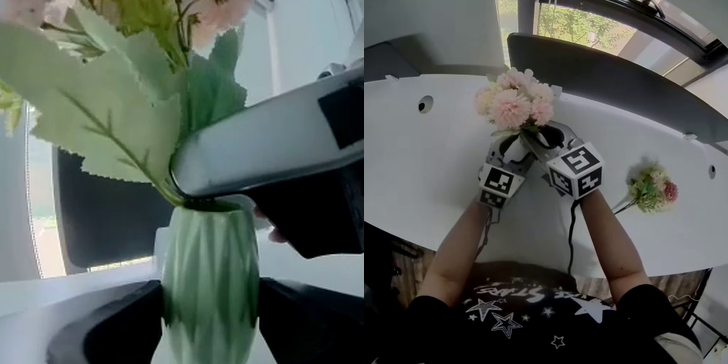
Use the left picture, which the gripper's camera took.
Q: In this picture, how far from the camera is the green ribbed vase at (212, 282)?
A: 9 centimetres
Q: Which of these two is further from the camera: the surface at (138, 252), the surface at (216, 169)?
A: the surface at (138, 252)
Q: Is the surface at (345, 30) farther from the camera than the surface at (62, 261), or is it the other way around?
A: the surface at (345, 30)
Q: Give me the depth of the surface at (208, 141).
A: 7 centimetres
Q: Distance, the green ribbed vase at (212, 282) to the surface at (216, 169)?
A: 6 centimetres
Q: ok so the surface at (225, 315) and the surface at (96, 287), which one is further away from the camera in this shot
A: the surface at (96, 287)
